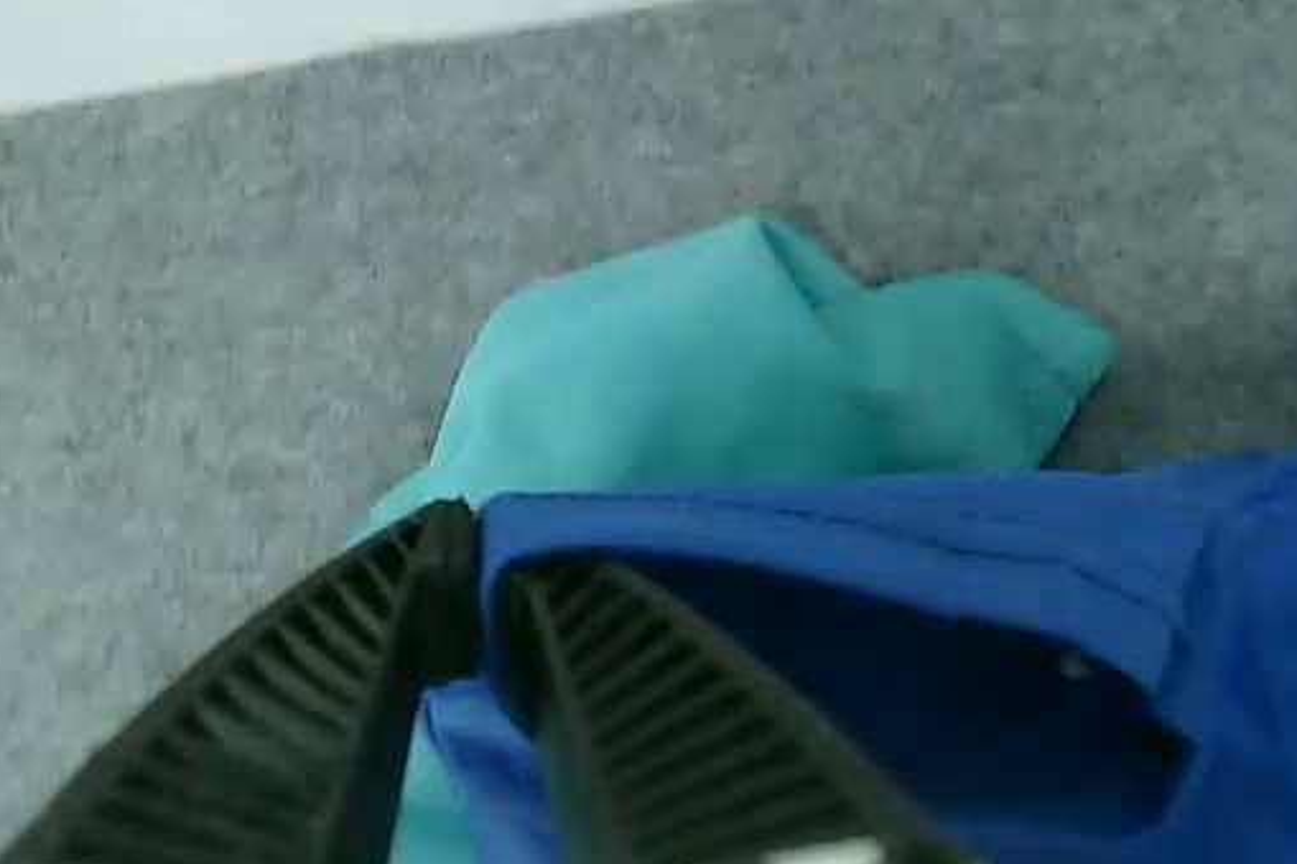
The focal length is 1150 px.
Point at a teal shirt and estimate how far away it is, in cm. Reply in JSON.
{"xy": [752, 370], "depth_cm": 25.2}
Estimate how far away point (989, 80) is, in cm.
33.7
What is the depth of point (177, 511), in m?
0.323
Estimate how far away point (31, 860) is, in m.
0.079
